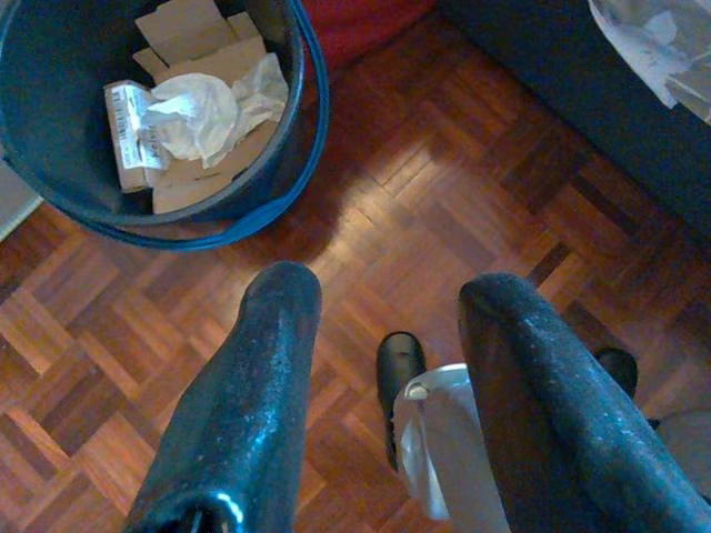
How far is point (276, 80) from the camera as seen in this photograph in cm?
54.0

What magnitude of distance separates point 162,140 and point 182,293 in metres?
0.230

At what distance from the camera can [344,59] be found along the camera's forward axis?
2.201ft

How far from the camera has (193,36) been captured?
0.539 m

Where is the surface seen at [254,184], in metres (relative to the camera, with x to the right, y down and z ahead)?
(-0.100, -0.084, 0.448)

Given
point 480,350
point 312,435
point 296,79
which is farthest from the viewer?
point 312,435

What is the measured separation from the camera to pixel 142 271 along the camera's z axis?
68.4cm

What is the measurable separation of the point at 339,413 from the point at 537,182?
0.451 metres

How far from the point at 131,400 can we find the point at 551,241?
2.198 ft

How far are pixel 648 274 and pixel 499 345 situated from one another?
27.62 inches

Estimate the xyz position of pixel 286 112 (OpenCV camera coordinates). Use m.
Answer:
(-0.066, -0.148, 0.423)

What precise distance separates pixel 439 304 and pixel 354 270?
0.134m

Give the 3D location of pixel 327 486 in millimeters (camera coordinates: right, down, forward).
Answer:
(-39, 311, 633)

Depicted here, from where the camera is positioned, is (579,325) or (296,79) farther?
(579,325)

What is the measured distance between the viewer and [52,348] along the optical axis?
0.682 metres

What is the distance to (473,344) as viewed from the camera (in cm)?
9.5

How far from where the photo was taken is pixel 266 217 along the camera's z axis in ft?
1.687

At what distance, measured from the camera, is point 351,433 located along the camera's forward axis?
642 mm

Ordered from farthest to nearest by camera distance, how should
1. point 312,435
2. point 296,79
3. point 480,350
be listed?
point 312,435 → point 296,79 → point 480,350

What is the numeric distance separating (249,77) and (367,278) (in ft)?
1.028

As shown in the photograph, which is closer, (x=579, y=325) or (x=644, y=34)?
(x=644, y=34)

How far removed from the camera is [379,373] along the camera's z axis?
0.630 m

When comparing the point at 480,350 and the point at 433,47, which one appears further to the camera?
the point at 433,47
